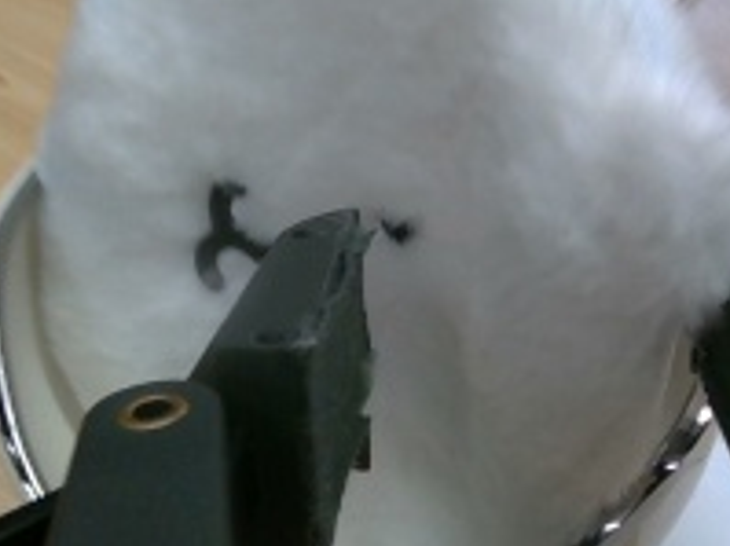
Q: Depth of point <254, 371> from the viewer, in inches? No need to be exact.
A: 3 in
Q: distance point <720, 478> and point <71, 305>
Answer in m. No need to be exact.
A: 0.16 m
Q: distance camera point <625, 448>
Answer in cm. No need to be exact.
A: 11 cm
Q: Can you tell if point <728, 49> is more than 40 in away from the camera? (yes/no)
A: Yes
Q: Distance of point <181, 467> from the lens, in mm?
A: 64 mm
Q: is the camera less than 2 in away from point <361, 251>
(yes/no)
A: No
